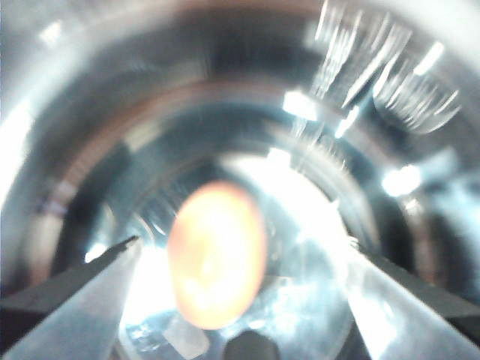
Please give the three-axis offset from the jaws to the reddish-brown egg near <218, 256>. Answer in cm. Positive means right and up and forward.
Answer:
-1.1, -0.5, -0.1
